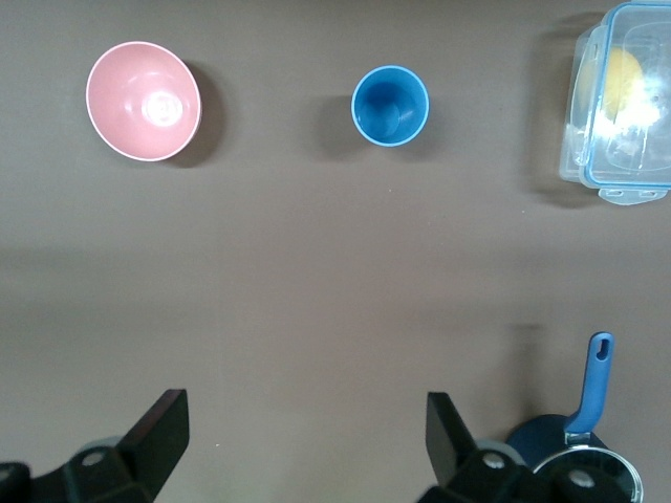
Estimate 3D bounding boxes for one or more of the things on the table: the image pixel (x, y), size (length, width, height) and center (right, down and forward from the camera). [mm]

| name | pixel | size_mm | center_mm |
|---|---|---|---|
| pink bowl | [143, 101] | [132, 130, 46] | [-234, -185, 510] |
| blue cup | [390, 104] | [85, 76, 91] | [63, -171, 490] |

